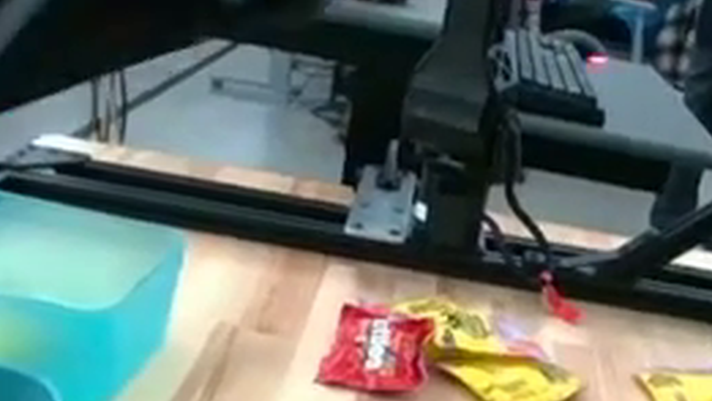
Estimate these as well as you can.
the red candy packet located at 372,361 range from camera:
55 cm.
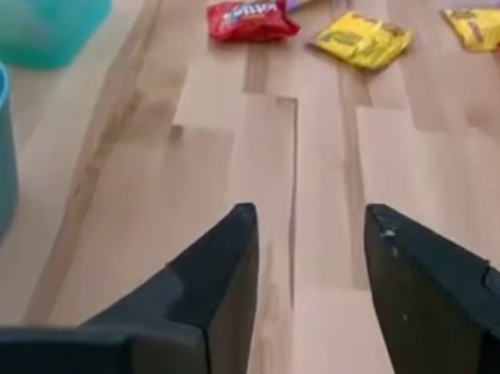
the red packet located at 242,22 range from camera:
42 cm.
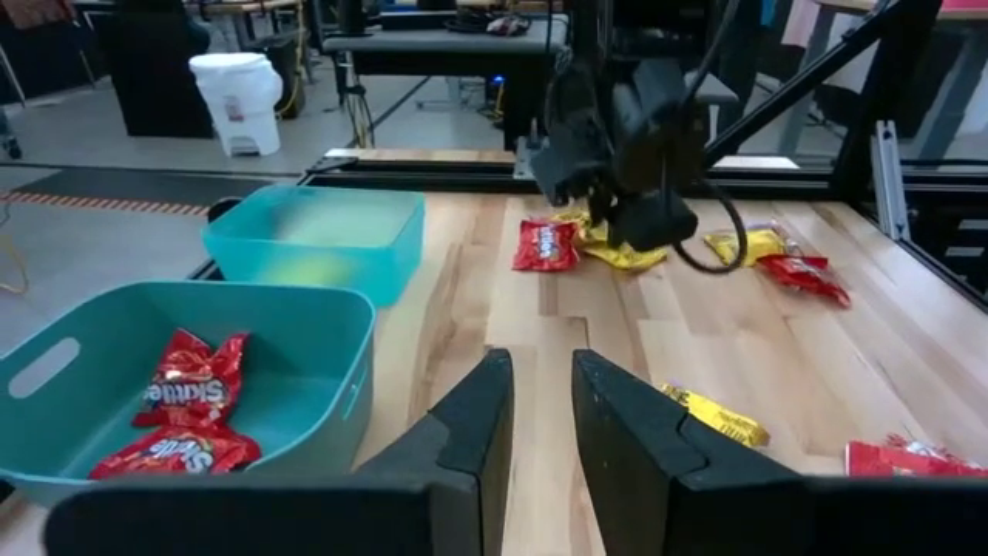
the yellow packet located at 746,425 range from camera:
31 cm.
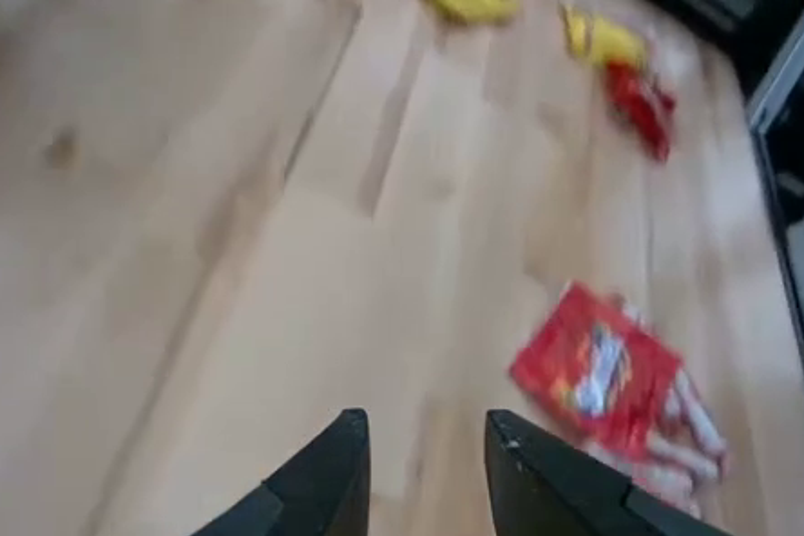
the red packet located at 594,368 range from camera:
29 cm.
